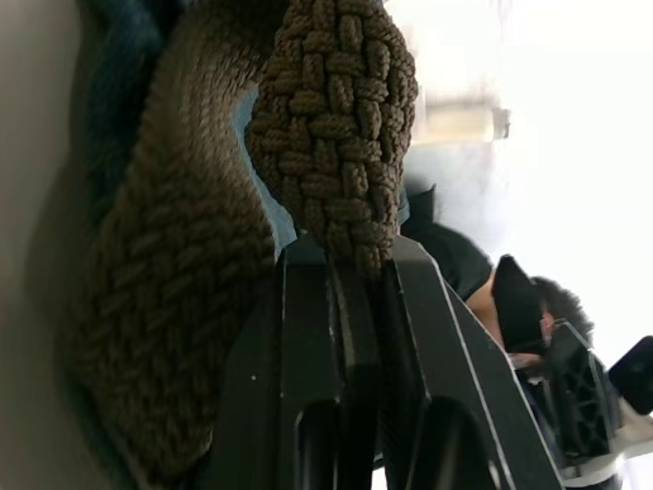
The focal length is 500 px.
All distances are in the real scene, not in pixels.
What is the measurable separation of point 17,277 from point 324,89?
0.058 metres

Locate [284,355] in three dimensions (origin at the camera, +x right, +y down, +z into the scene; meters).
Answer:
(-0.005, 0.013, 0.061)

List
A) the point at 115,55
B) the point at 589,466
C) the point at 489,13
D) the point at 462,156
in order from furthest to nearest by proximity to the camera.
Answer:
1. the point at 462,156
2. the point at 489,13
3. the point at 589,466
4. the point at 115,55

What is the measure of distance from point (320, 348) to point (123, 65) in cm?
7.4

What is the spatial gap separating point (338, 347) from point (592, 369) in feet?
0.897

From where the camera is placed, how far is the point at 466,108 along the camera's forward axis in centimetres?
87.6

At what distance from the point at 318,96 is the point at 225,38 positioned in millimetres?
52

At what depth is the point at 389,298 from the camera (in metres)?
0.069

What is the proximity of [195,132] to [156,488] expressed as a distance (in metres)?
0.062

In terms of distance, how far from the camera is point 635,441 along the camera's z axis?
0.290 m

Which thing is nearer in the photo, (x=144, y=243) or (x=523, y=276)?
(x=144, y=243)

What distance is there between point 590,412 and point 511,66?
674mm

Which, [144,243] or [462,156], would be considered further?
[462,156]

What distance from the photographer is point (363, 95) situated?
7.4 cm

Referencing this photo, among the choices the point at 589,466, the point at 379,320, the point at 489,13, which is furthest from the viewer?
the point at 489,13

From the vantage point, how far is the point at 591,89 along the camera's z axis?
82.9 cm

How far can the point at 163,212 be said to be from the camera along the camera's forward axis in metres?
0.079

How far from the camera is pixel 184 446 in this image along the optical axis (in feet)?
0.264

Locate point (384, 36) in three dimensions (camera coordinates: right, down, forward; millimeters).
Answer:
(9, -32, 75)

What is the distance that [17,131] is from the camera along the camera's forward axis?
8.2 centimetres

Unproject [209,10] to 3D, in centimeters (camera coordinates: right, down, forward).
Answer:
(-2.7, -5.4, 11.2)

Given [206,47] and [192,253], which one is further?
[206,47]

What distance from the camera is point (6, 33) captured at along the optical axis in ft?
0.263
